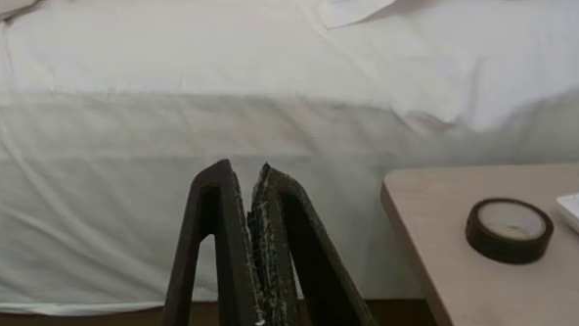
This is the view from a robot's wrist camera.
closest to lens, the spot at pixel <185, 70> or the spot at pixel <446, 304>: The spot at pixel <446, 304>
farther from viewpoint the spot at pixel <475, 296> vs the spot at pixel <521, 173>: The spot at pixel <521, 173>
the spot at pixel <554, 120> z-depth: 574 mm
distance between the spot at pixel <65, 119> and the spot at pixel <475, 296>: 352 mm
